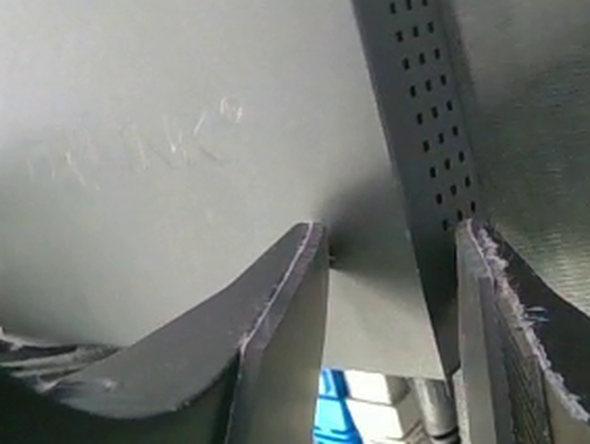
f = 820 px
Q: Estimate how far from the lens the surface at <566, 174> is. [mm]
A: Its depth is about 143mm.
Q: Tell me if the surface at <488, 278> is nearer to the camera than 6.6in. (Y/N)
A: Y
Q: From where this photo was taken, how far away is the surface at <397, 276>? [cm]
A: I'd say 14.6cm.
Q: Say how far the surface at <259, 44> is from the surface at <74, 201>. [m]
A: Roughly 0.080m.
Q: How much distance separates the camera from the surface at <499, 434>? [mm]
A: About 93mm.
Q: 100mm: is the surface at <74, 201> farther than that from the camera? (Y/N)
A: Y
